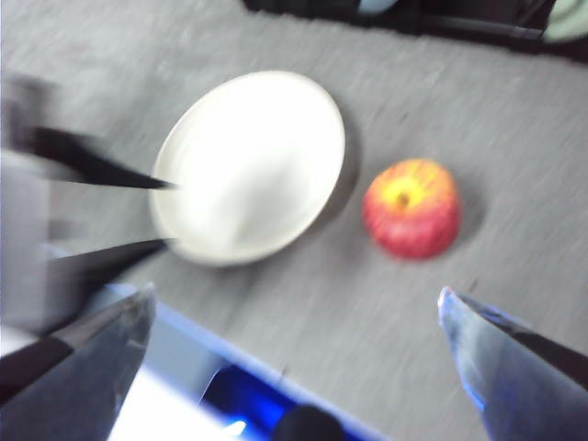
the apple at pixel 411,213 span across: 7 centimeters
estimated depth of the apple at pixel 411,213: 29 centimeters
